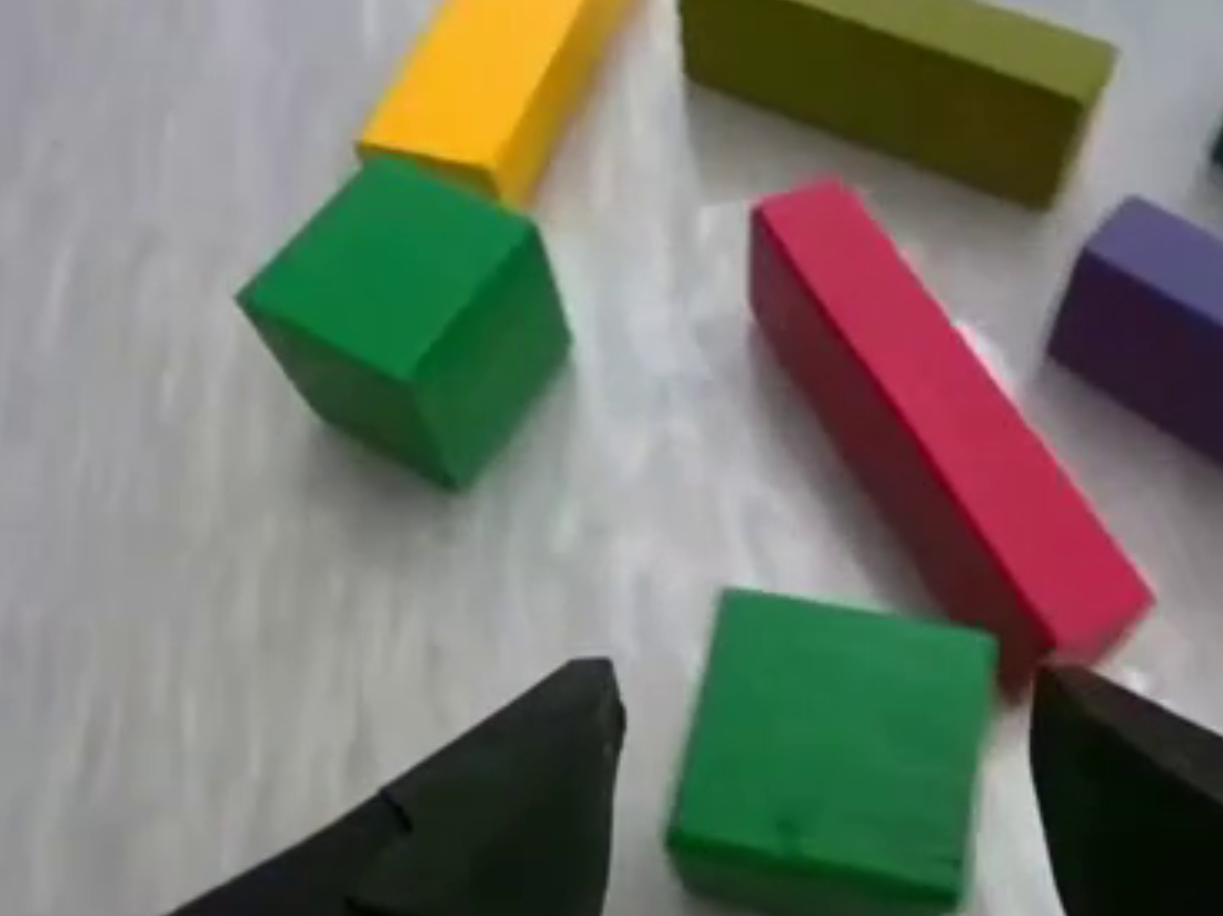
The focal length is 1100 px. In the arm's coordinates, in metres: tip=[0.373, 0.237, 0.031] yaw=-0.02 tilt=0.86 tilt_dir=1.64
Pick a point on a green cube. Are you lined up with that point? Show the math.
Green cube: at (834, 764)
Spot straight below the gripper: (844, 745)
Gap right in the picture ≈ -0.001 m
Gap up in the picture ≈ -0.002 m
Picture right, in the arm's axes = (cos(yaw), sin(yaw)) = (cos(-0.02), sin(-0.02)) = (1.000, -0.020)
Picture up, in the arm's axes = (-sin(yaw), cos(yaw)) = (0.020, 1.000)
Move = gap right × picture right + gap up × picture up = -0.001 × (1.000, -0.020) + (-0.002) × (0.020, 1.000) = (-0.001, -0.002) m
New position = tip + move = (0.373, 0.237) + (-0.001, -0.002) = (0.372, 0.235) m
Distance to move = √((-0.001)² + (-0.002)²) = 0.002 m
Lined up (within 0.02 m)? 0.002 < 0.02, so yes
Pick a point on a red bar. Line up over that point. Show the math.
Red bar: at (944, 428)
Spot straight below the gripper: (844, 745)
Gap right in the picture ≈ 0.015 m
Gap up in the picture ≈ 0.042 m
Picture right, in the arm's axes = (cos(yaw), sin(yaw)) = (cos(-0.02), sin(-0.02)) = (1.000, -0.020)
Picture up, in the arm's axes = (-sin(yaw), cos(yaw)) = (0.020, 1.000)
Move = gap right × picture right + gap up × picture up = 0.015 × (1.000, -0.020) + 0.042 × (0.020, 1.000) = (0.016, 0.042) m
New position = tip + move = (0.373, 0.237) + (0.016, 0.042) = (0.389, 0.279) m
Distance to move = √(0.016² + 0.042²) = 0.045 m
Already lined up (within 0.02 m)? 0.045 ≥ 0.02, so no
